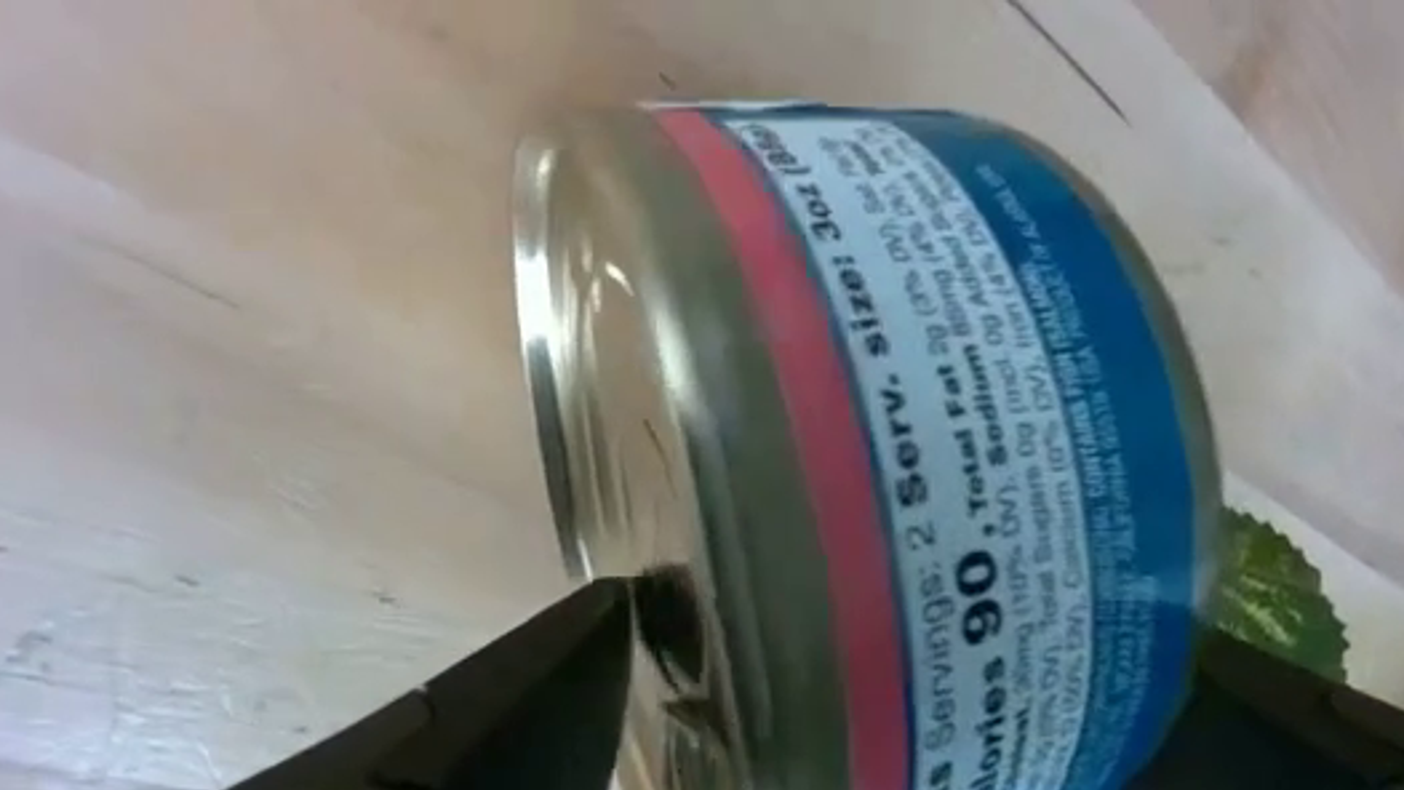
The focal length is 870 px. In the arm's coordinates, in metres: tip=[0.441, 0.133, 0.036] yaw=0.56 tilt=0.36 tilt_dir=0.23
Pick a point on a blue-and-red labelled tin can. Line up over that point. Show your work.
Blue-and-red labelled tin can: at (866, 385)
Spot straight below the gripper: (864, 621)
Gap right in the picture ≈ -0.016 m
Gap up in the picture ≈ 0.044 m
Picture right, in the arm's axes = (cos(yaw), sin(yaw)) = (cos(0.56), sin(0.56)) = (0.847, 0.531)
Picture up, in the arm's axes = (-sin(yaw), cos(yaw)) = (-0.531, 0.847)
Move = gap right × picture right + gap up × picture up = -0.016 × (0.847, 0.531) + 0.044 × (-0.531, 0.847) = (-0.037, 0.029) m
New position = tip + move = (0.441, 0.133) + (-0.037, 0.029) = (0.404, 0.162) m
Length of the move = √((-0.037)² + 0.029²) = 0.047 m
Lined up to begin with (within 0.02 m)? 0.047 ≥ 0.02, so no
